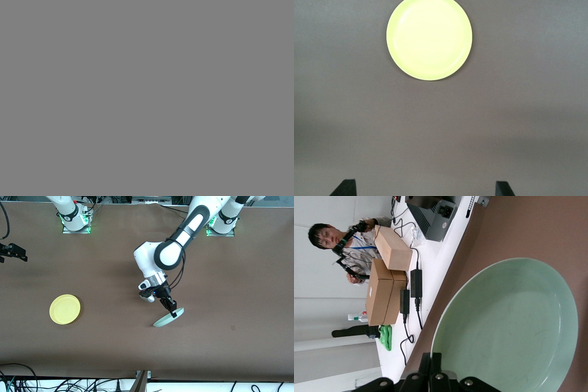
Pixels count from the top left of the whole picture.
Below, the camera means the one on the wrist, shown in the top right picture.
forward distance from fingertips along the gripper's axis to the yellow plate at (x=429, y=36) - 38.0 centimetres
